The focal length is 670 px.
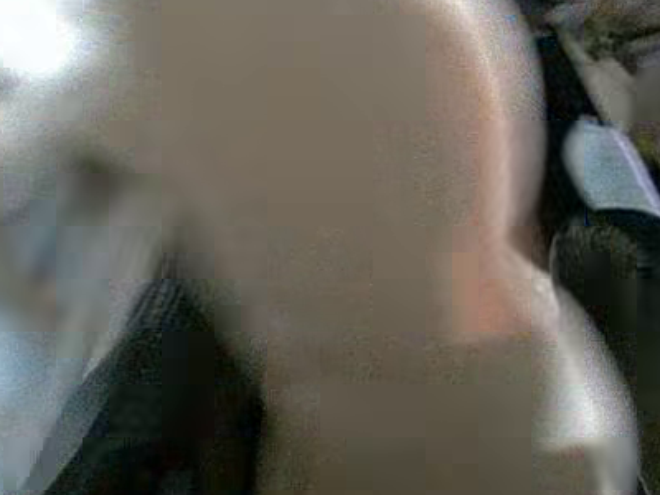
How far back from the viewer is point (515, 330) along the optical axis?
0.071 m

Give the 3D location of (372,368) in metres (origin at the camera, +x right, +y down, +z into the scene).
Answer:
(0.004, 0.012, 0.070)

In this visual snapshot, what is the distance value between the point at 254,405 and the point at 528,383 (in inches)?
1.13

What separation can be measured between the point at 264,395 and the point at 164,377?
0.011 m

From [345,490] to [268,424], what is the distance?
0.011 metres

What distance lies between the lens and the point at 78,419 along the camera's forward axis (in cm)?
6.2

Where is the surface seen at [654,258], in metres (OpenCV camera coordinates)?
(0.036, 0.001, 0.071)

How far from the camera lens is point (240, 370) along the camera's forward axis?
6.8 centimetres

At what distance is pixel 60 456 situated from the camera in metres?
0.061

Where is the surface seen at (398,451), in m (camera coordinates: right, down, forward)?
(0.007, 0.021, 0.071)

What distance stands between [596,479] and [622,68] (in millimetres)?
936

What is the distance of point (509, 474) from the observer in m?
0.071

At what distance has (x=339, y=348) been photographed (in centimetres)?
6.9

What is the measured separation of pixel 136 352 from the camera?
0.065 m

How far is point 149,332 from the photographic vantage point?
66mm

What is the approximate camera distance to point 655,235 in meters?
0.075
